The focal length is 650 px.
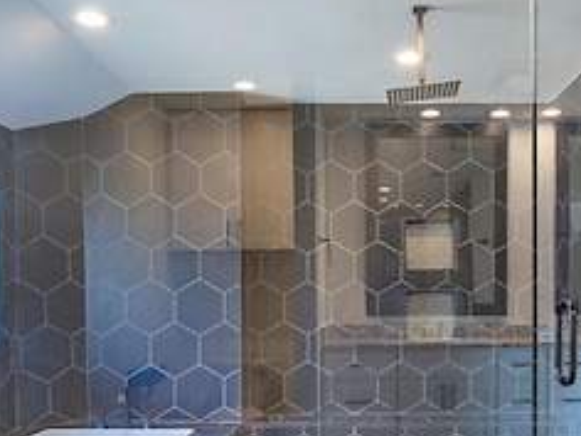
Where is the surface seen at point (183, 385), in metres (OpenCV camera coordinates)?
(-0.54, 0.88, 3.33)

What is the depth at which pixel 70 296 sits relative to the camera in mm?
3286

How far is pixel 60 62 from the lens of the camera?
3.01 meters

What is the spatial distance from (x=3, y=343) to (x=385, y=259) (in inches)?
72.5

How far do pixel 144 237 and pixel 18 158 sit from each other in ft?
2.18

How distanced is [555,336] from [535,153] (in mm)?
766

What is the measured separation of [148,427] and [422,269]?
5.16ft

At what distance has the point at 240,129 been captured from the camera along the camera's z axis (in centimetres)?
350

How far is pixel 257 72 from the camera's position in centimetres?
324

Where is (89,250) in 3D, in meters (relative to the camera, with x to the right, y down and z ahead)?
(-0.98, 0.19, 3.36)

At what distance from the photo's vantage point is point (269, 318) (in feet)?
11.2

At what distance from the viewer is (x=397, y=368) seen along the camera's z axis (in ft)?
10.5

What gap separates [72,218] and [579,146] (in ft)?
7.75

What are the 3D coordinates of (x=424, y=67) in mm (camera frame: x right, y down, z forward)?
(617, -652, 3009)

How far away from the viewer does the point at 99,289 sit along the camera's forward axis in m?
3.35

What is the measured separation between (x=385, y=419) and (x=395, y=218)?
1.02 metres

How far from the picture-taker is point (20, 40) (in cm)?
270

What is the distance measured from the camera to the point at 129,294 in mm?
3376
